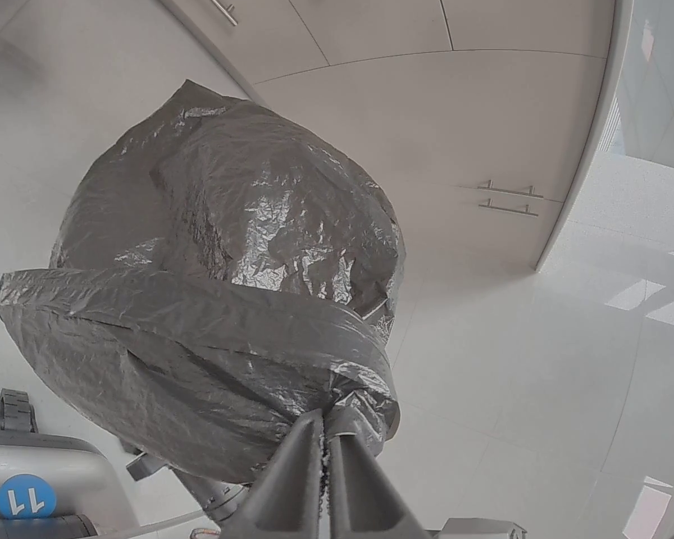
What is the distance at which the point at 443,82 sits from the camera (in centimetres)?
43.5

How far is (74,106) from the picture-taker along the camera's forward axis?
14.54 inches

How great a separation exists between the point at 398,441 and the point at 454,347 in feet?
1.214

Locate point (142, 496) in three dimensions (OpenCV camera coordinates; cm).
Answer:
(-56.2, 67.6, 60.6)

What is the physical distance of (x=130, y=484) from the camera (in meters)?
0.569

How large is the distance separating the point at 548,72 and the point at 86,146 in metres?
0.799

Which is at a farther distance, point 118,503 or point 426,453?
point 426,453

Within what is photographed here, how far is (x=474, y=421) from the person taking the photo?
0.811 meters

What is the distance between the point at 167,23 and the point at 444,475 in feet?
4.728

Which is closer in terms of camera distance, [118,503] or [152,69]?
[118,503]

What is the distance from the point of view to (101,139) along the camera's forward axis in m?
0.435

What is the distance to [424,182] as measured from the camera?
0.762 metres

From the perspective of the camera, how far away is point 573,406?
0.690 meters

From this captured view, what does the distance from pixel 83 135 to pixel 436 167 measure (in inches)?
30.55

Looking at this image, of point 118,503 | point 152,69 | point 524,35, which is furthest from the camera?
point 152,69

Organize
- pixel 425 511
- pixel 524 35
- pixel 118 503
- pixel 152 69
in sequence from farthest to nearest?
1. pixel 425 511
2. pixel 152 69
3. pixel 118 503
4. pixel 524 35

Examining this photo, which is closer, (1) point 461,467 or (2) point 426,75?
(2) point 426,75

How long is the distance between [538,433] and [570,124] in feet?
2.743

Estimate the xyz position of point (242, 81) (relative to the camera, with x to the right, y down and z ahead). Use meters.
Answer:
(-0.246, -0.503, 0.665)

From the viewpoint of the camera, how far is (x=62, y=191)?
1.292 feet

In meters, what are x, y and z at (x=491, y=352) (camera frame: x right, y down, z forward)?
(0.503, 0.268, 0.863)

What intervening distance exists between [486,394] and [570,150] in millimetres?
730

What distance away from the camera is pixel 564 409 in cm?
70.0
